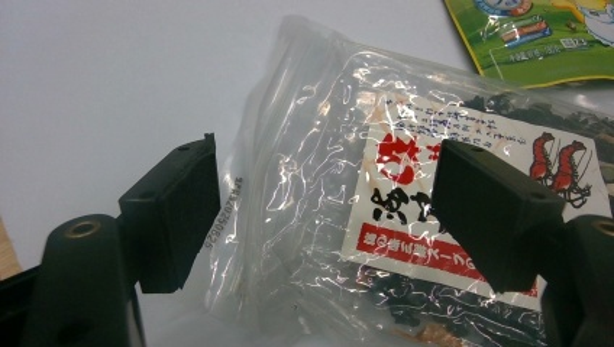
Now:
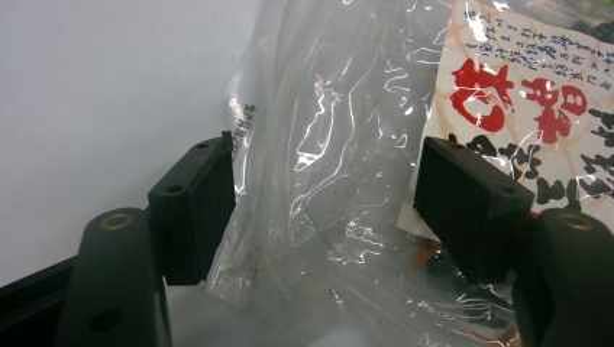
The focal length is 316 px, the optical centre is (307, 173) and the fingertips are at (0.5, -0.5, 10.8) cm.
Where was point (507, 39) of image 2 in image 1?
[415, 117]
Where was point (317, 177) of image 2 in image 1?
[280, 225]
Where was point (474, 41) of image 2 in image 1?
[391, 120]
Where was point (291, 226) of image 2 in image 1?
[263, 260]
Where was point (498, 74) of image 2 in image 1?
[409, 143]
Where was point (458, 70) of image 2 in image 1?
[380, 142]
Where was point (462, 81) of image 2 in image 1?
[383, 150]
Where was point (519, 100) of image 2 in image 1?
[424, 160]
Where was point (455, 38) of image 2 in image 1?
[378, 120]
